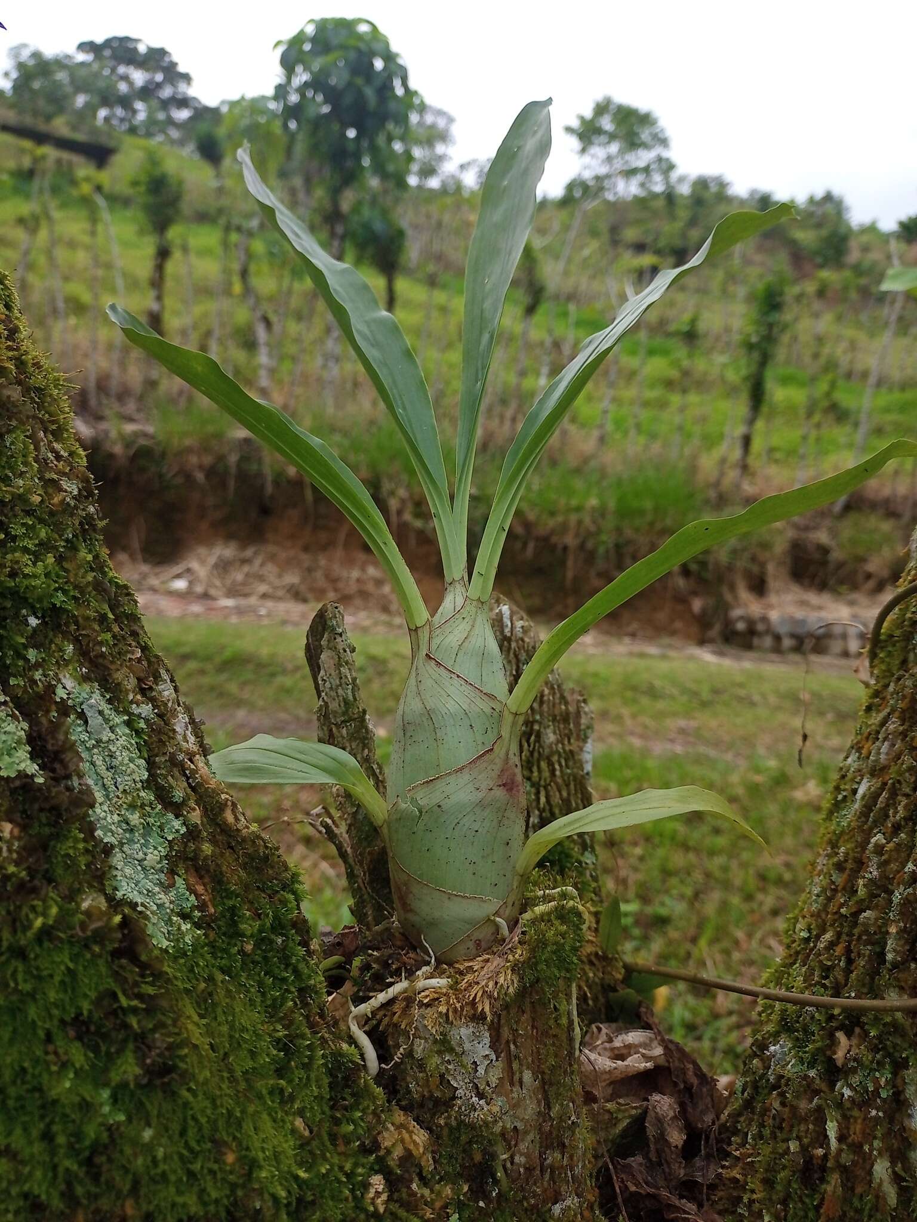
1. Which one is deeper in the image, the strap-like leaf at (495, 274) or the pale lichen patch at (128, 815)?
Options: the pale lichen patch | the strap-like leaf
the strap-like leaf
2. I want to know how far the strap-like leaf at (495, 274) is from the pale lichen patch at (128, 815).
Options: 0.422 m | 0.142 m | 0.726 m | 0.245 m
0.245 m
